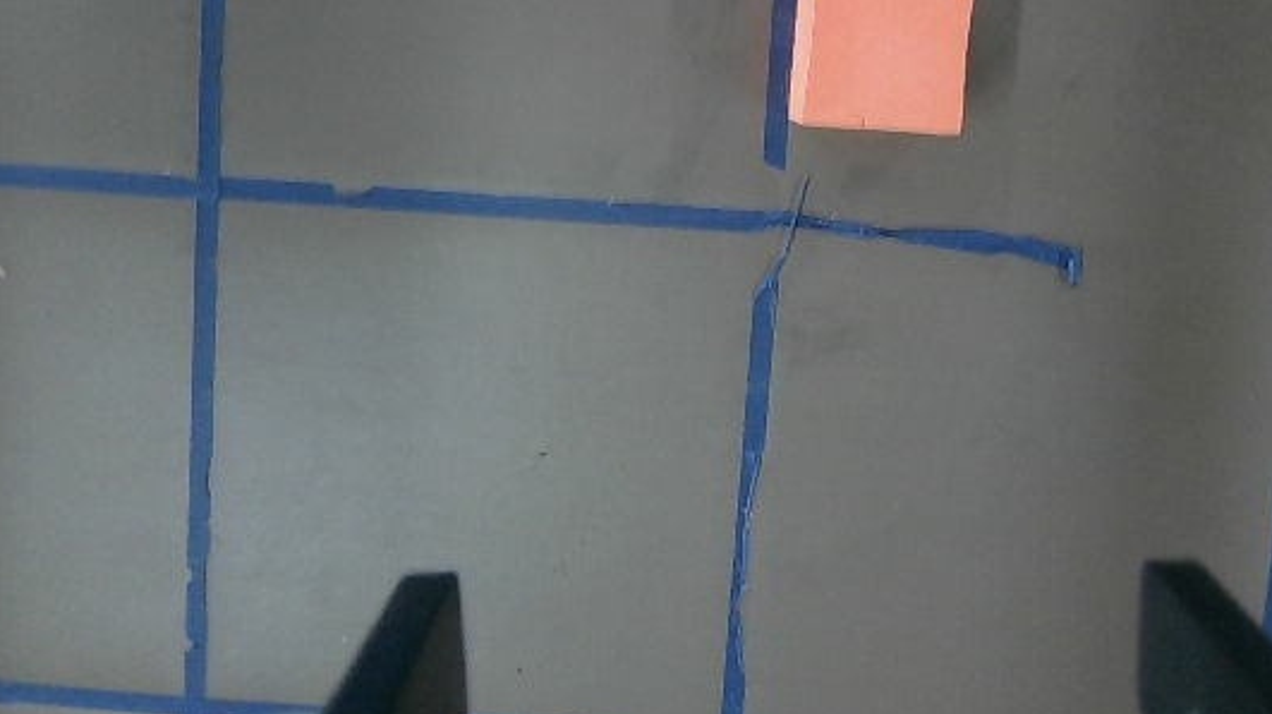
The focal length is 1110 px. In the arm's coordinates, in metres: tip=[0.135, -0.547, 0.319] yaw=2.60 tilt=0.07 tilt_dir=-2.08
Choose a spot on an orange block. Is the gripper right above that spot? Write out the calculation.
Orange block: pixel (880, 56)
Going straight down, the gripper lands at: (748, 297)
Gap right in the image ≈ 0.050 m
Gap up in the image ≈ 0.098 m
Image right, in the arm's axes = (cos(yaw), sin(yaw)) = (cos(2.60), sin(2.60)) = (-0.857, 0.516)
Image up, in the arm's axes = (-sin(yaw), cos(yaw)) = (-0.516, -0.857)
Move = gap right × image right + gap up × image up = 0.050 × (-0.857, 0.516) + 0.098 × (-0.516, -0.857) = (-0.093, -0.058) m
Target = tip + move = (0.135, -0.547) + (-0.093, -0.058) = (0.042, -0.605) m
Distance to move = √((-0.093)² + (-0.058)²) = 0.110 m
Lined up (within 0.02 m)? 0.110 ≥ 0.02, so no
